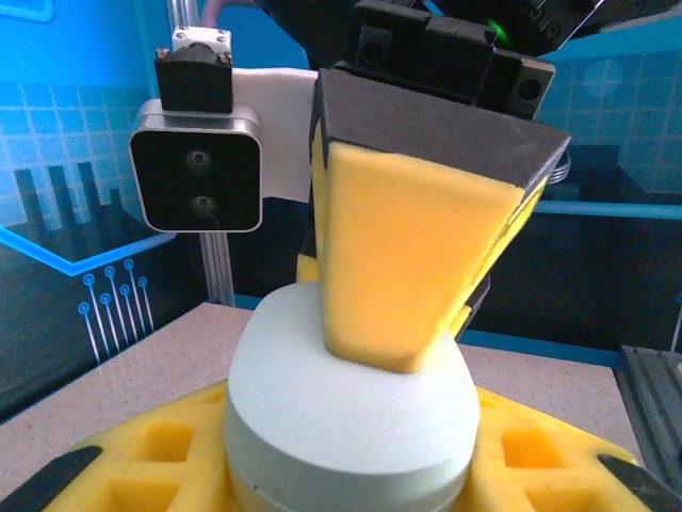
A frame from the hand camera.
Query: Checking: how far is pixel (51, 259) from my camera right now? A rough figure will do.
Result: 0.57 m
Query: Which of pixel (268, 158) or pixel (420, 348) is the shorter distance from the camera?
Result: pixel (420, 348)
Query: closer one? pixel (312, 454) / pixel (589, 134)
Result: pixel (312, 454)
